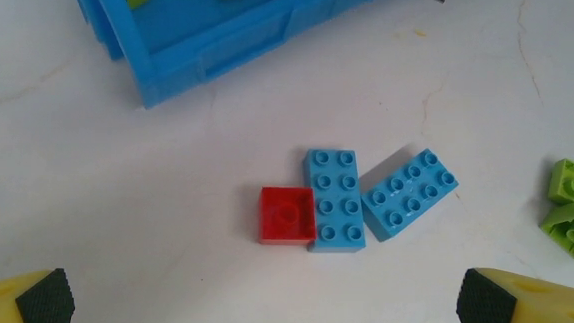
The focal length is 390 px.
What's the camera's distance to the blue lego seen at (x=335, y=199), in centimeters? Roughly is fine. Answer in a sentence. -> The camera is separated from the blue lego seen at (x=335, y=199) by 24 cm.
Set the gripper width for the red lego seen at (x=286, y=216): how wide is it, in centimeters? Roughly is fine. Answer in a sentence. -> The width across the red lego seen at (x=286, y=216) works out to 3 cm.
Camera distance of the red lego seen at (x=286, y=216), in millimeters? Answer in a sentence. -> The red lego seen at (x=286, y=216) is at a depth of 234 mm.
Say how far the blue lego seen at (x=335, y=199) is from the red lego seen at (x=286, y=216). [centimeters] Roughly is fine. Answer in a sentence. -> As the crow flies, the blue lego seen at (x=335, y=199) to the red lego seen at (x=286, y=216) is 3 cm.
